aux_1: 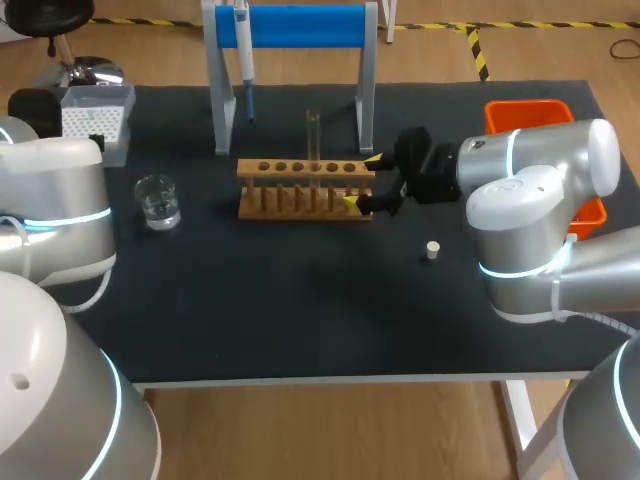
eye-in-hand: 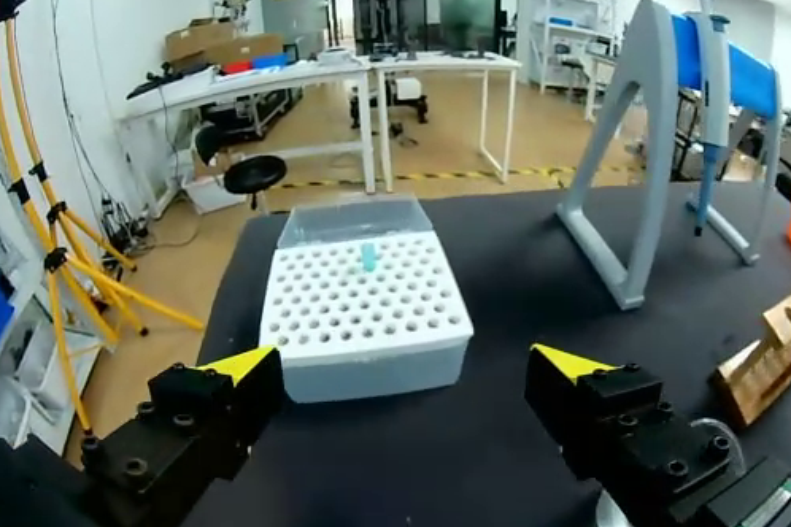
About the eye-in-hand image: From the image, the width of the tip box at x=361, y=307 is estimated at 13.1 cm.
